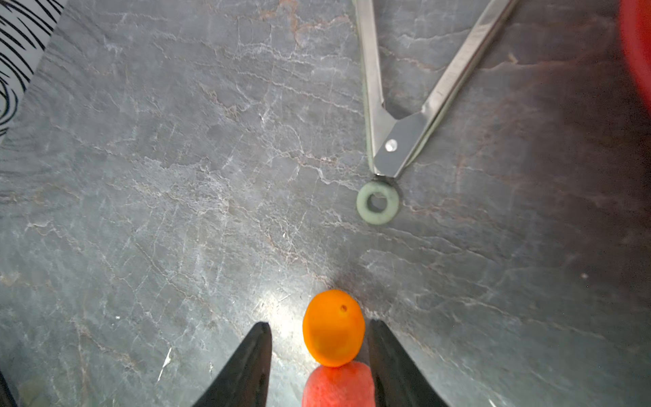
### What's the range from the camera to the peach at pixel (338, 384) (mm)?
107

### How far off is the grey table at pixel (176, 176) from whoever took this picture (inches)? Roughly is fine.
7

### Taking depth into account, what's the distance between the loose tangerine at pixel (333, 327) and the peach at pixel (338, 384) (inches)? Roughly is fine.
1

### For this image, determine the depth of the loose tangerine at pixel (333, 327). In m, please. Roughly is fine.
0.11

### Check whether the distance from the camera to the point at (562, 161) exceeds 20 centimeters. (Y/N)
N

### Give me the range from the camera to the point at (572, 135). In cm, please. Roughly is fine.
11

